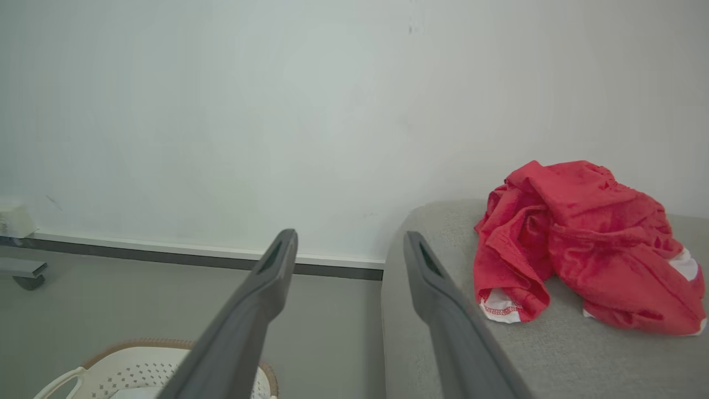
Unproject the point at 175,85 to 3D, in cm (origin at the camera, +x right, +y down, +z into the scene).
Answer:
(-34.9, -26.8, 52.3)

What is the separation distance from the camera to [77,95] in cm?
53.7

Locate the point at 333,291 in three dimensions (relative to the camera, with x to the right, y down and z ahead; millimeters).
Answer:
(-50, 189, 723)

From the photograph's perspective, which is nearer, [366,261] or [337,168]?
[337,168]

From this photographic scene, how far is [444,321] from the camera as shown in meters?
0.07

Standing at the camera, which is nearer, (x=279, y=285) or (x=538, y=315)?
(x=279, y=285)

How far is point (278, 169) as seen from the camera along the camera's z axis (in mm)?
608

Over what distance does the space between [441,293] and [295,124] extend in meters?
0.54

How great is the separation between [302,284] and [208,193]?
0.33m

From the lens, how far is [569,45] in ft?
1.49

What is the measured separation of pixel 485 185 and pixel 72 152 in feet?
3.15

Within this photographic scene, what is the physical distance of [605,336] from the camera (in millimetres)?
220

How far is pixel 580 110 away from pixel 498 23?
241mm

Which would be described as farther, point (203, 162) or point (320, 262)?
point (320, 262)

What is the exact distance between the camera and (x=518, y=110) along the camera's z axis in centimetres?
51.8

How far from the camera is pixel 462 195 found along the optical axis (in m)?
0.62

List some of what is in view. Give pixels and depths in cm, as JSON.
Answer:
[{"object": "basket", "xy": [138, 368], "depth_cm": 42.0}, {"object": "seat", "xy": [581, 366], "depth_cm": 20.3}, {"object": "clothing", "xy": [576, 238], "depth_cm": 24.8}]

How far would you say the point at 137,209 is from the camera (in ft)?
2.23
